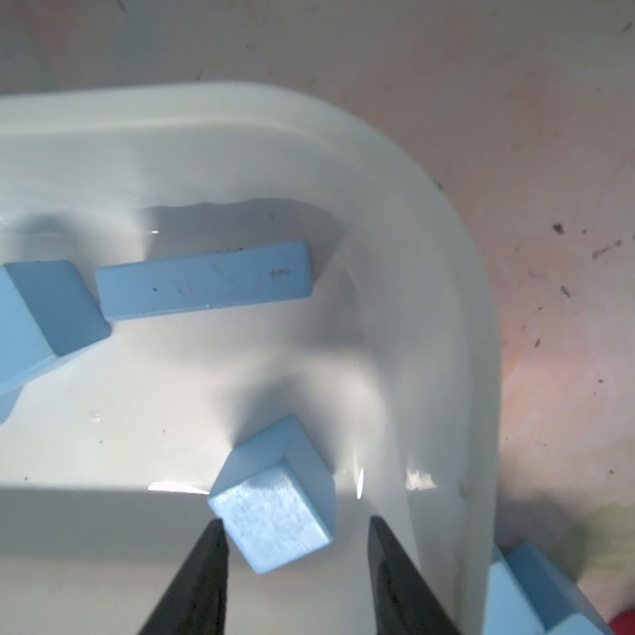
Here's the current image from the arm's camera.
Under 3 cm from my fingertips to the blue cube?

Yes

